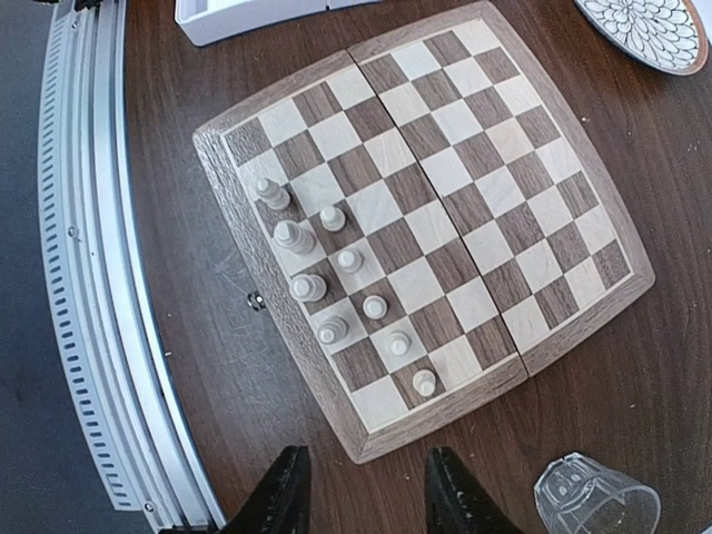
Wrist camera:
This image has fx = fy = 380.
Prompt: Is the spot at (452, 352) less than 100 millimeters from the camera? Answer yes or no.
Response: no

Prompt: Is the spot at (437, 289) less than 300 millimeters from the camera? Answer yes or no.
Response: yes

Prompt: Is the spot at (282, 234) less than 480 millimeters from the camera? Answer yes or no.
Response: yes

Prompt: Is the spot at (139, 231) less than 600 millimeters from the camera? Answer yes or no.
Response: yes

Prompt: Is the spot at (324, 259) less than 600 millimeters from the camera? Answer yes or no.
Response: yes

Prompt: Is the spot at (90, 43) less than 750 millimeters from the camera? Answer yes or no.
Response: yes

